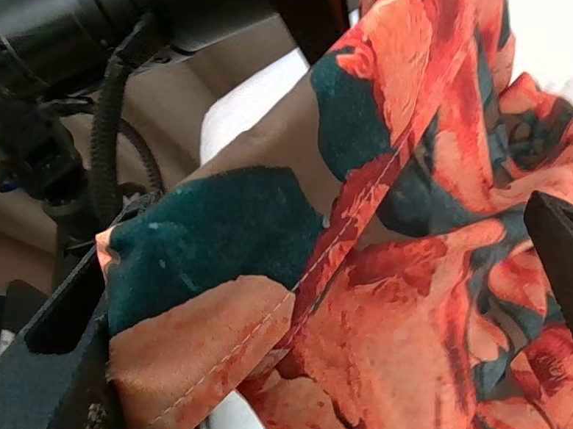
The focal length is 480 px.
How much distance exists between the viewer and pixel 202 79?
147.9 centimetres

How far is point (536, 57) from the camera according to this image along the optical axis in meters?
0.514

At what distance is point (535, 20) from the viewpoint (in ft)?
1.764

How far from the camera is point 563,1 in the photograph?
53.1 cm

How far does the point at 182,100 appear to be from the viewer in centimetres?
146.9
